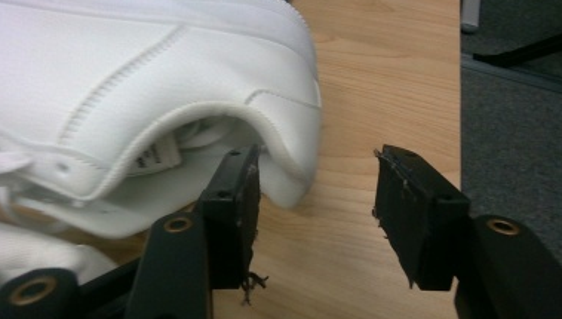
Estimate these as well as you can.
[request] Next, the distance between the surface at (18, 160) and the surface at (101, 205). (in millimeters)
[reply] Around 40 millimeters.
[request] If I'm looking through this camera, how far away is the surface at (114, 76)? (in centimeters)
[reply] Around 12.2 centimeters.
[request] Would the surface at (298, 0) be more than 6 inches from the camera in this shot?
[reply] Yes.
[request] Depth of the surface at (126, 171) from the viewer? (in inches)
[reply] Around 5.1 inches.
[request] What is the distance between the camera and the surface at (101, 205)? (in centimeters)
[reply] Around 15.3 centimeters.
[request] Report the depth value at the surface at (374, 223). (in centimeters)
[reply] Around 18.6 centimeters.
